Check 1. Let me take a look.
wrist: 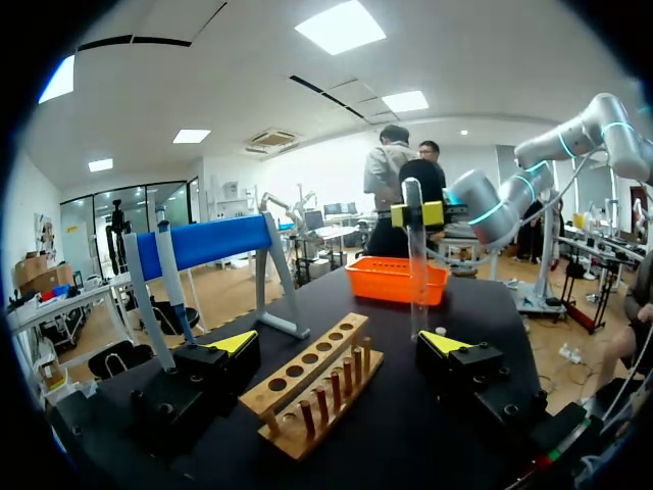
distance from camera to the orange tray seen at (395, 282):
564 mm
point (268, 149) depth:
4441 mm
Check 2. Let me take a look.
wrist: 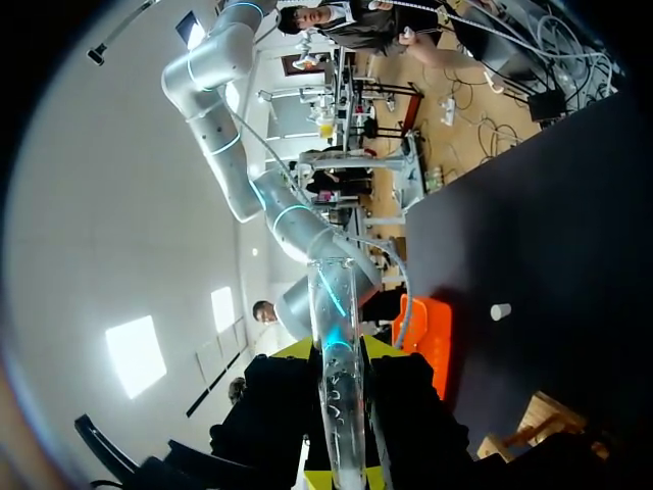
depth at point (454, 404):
327 mm
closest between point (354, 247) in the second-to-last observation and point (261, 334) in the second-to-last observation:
point (261, 334) in the second-to-last observation
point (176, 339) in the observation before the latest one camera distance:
1595 mm
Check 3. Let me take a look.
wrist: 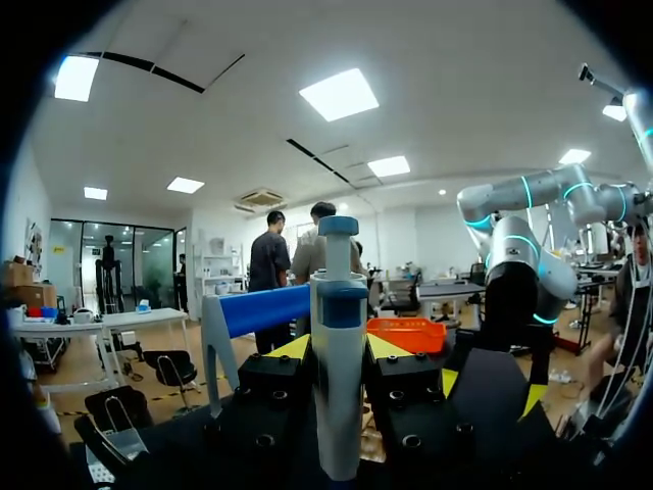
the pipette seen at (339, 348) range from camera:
78 mm
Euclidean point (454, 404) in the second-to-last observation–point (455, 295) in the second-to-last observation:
242 mm
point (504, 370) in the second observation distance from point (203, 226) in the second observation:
3154 mm
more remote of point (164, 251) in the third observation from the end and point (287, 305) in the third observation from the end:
point (287, 305) in the third observation from the end
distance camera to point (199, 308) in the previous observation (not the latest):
2275 mm
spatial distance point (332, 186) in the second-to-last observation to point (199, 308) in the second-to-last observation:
3613 mm
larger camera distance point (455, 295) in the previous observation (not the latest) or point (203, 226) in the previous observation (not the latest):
point (203, 226) in the previous observation (not the latest)
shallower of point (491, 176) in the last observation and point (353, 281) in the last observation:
point (353, 281) in the last observation
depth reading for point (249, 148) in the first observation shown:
4092 mm
